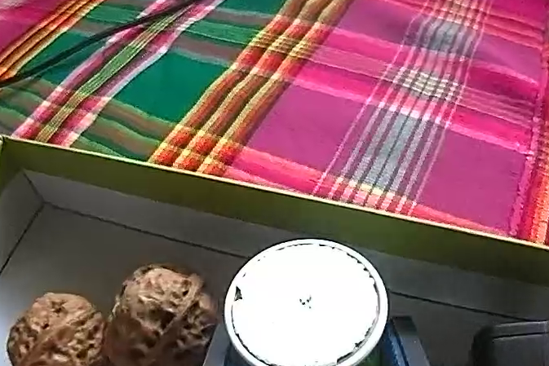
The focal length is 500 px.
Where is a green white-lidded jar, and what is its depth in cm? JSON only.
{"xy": [310, 328], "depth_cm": 9.9}
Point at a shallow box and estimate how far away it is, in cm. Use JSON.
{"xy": [183, 183], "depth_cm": 12.9}
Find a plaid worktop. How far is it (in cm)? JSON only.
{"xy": [436, 50], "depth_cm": 21.0}
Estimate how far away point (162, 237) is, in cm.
15.4
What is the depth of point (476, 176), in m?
0.166
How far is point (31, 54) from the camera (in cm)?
23.0
